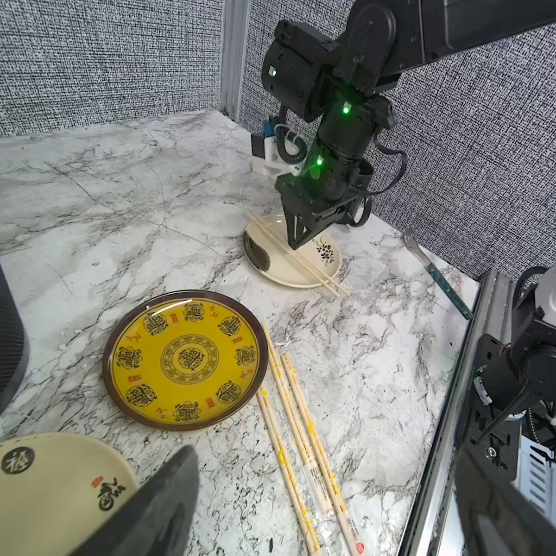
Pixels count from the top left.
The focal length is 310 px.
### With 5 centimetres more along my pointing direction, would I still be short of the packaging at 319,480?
yes

